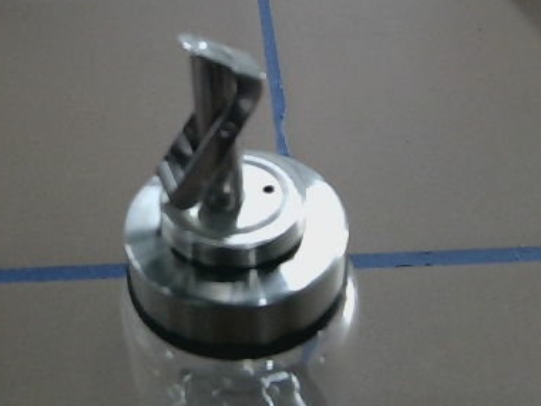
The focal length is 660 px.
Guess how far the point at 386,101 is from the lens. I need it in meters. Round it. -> Depth: 0.47 m.
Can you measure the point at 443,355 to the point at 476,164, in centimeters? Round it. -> That's roughly 15 cm.
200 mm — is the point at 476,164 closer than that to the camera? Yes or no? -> no
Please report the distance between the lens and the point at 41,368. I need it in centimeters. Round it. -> 31 cm, roughly.
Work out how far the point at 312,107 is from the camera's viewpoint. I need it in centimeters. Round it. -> Around 46 cm.
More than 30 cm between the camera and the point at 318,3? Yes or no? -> yes
